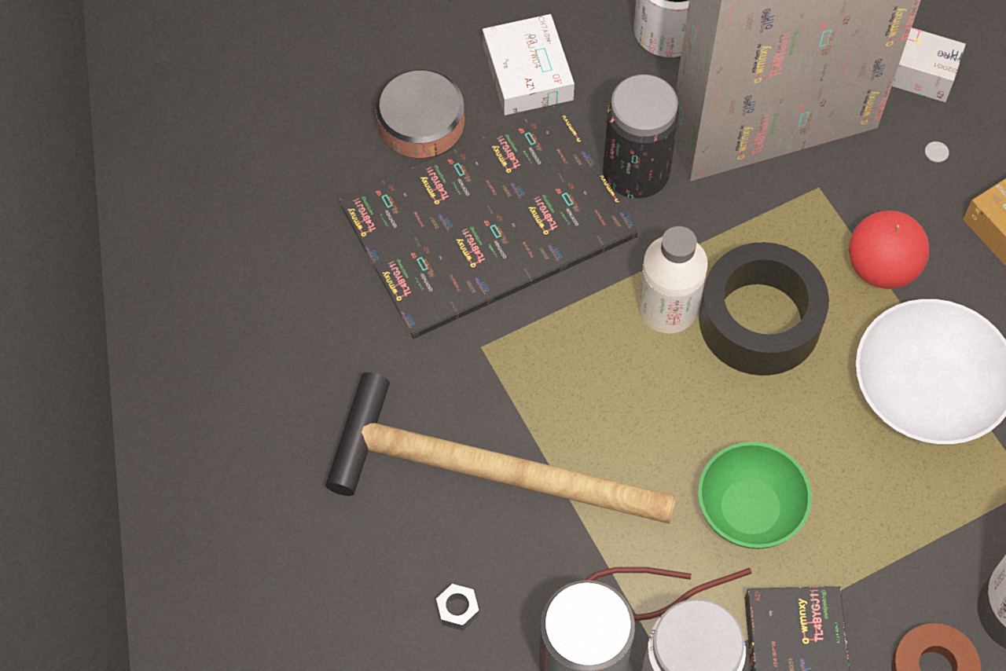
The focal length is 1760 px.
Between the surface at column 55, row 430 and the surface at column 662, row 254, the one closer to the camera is the surface at column 55, row 430.
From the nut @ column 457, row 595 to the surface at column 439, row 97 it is 0.5 m.
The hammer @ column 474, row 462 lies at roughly 1.5 m from the camera.
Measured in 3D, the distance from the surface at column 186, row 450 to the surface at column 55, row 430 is 0.3 m.
